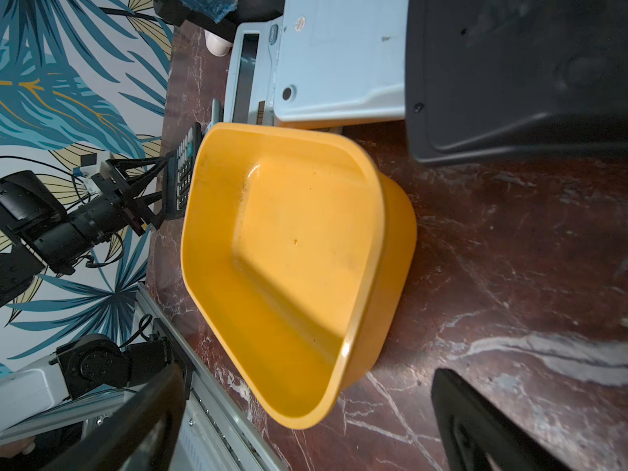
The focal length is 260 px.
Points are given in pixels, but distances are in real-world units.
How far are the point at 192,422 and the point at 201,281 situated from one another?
9.38 inches

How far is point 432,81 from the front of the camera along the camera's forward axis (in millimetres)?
112

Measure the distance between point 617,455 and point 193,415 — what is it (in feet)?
1.44

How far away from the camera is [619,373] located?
0.11 metres

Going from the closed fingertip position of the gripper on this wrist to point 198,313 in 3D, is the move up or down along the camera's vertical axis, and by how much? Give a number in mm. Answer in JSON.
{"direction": "down", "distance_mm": 65}

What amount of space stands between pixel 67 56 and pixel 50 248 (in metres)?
0.45

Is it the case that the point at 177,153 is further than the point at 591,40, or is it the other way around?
the point at 177,153

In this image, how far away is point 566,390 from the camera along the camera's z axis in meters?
0.12

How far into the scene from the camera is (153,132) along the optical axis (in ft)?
2.20

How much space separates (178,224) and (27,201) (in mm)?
208

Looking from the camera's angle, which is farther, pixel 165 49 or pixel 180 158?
pixel 165 49

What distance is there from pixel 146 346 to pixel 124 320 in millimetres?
336

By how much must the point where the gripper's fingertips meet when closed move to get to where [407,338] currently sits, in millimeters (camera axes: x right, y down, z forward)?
(63, 14, 80)

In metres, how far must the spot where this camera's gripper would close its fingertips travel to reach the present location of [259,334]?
0.14

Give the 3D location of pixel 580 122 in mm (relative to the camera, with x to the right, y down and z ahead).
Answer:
(78, -31, 80)

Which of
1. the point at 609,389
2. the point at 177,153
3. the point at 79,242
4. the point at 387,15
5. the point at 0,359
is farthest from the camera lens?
the point at 0,359

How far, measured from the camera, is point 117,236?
2.128ft

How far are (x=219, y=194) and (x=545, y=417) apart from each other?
30.2cm

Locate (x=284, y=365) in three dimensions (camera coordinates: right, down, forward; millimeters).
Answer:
(-23, 92, 202)

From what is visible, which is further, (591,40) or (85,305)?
(85,305)

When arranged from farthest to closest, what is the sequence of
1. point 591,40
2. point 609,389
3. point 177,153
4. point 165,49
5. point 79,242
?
point 165,49 → point 177,153 → point 79,242 → point 609,389 → point 591,40

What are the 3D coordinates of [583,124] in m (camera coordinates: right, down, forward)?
(0.079, -0.031, 0.080)

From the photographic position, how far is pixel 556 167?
13.0 centimetres

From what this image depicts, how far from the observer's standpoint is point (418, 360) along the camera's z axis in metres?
0.17

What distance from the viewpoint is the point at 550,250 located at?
13.1 centimetres

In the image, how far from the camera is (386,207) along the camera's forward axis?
0.394 feet

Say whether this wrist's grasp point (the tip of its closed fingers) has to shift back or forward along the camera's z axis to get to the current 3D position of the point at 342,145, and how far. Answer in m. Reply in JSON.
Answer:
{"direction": "forward", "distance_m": 0.041}
